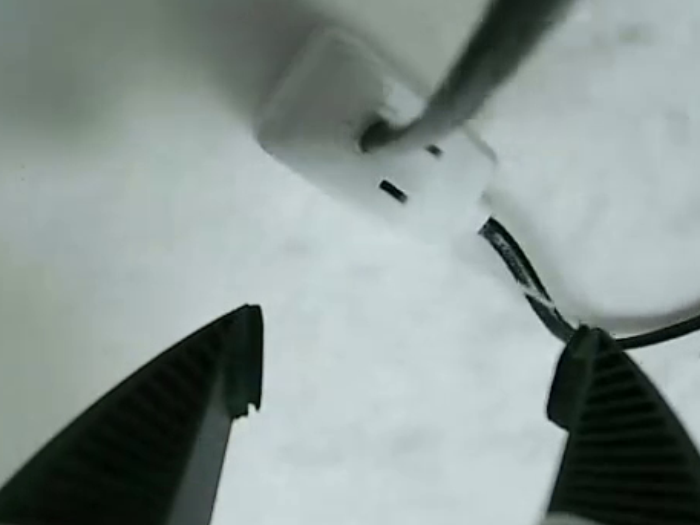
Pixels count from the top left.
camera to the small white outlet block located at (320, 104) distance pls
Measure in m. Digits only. 0.162
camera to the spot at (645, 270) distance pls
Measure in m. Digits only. 0.199
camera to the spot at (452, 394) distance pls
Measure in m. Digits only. 0.197
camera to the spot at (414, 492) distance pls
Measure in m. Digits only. 0.204
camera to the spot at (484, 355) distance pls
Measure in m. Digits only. 0.195
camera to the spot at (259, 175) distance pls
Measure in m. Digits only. 0.163
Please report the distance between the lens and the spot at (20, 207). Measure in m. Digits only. 0.151
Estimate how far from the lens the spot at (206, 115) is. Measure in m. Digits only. 0.155
